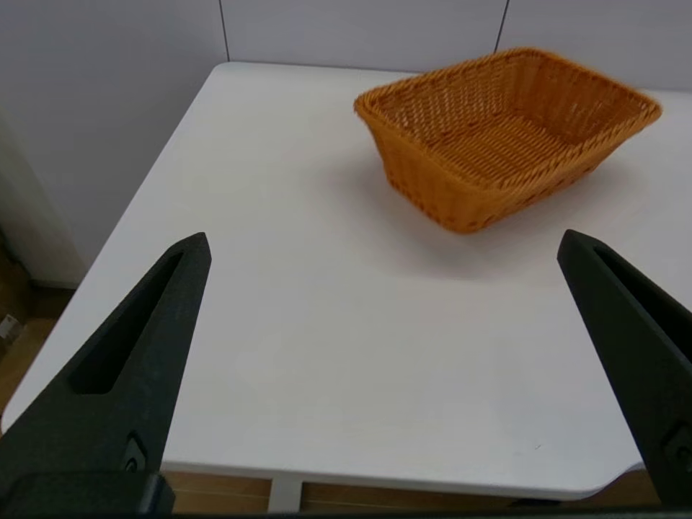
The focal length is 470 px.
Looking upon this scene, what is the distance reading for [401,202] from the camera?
48.0cm

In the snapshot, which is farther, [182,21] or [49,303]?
[49,303]

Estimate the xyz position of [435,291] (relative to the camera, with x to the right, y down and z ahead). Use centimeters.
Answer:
(7.7, 2.8, 40.0)

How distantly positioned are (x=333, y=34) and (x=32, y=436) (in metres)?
0.678

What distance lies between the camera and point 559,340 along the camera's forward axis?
0.370 metres

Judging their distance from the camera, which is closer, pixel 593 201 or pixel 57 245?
pixel 593 201

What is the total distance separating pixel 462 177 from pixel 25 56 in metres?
0.704

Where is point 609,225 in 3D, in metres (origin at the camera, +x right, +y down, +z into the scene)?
(0.270, -0.035, 0.468)

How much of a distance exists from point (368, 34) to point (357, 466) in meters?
0.568

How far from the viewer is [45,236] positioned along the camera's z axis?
108.5 cm

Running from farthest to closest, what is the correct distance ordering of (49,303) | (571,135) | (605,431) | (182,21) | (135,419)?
(49,303)
(182,21)
(571,135)
(605,431)
(135,419)

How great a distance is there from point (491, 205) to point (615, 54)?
1.446 ft

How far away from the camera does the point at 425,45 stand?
656mm

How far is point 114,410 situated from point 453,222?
1.305 feet

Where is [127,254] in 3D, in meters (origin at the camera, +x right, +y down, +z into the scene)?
(-0.195, -0.005, 0.419)

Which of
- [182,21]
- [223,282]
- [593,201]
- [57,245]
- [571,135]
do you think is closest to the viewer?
[223,282]

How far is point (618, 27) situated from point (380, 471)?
656mm

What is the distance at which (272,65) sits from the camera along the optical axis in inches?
26.93

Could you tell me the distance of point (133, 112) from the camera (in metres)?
0.770

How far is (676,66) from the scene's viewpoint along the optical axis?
664 mm

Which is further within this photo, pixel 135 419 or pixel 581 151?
pixel 581 151

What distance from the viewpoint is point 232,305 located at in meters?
0.384

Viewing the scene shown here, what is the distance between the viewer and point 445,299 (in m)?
0.396
